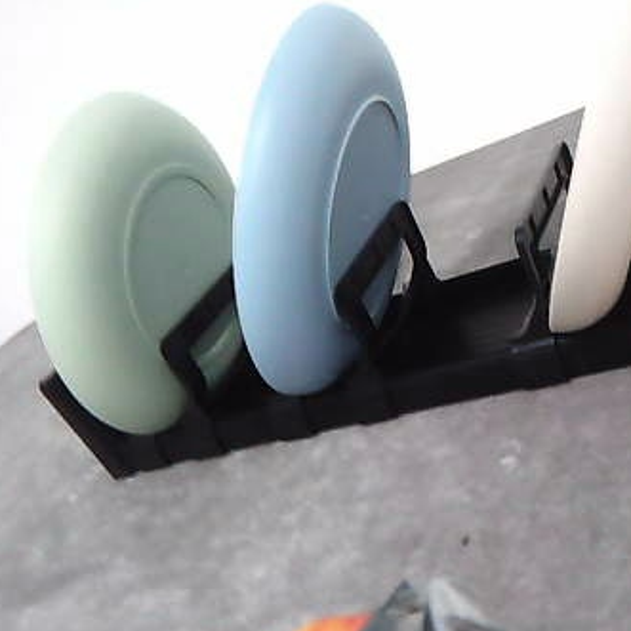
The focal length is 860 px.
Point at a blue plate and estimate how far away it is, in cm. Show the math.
Position in the image: (326, 151)
Opposite edges: (280, 392), (359, 17)
Size in pixels = √((359 - 280)² + (392 - 17)²) = 383 px
True size ≈ 18.7 cm
Distance from the camera = focal length × true size / size in pixels = 860 × 18.7 / 383 = 42.0 cm
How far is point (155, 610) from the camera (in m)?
0.419
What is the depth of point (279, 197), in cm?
36.7
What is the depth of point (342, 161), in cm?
40.1
